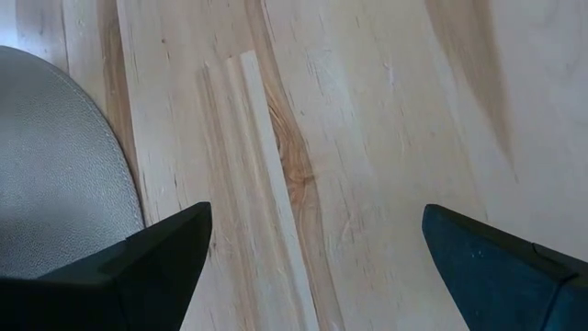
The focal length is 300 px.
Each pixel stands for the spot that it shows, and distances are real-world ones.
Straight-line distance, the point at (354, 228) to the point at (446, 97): 78 mm.
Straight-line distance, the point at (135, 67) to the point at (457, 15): 191 mm.
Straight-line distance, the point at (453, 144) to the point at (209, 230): 117 mm.
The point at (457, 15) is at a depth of 149 mm.
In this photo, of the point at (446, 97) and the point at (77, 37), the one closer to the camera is the point at (446, 97).
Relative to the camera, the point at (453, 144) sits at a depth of 142 mm.
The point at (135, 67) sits 191 mm from the camera.
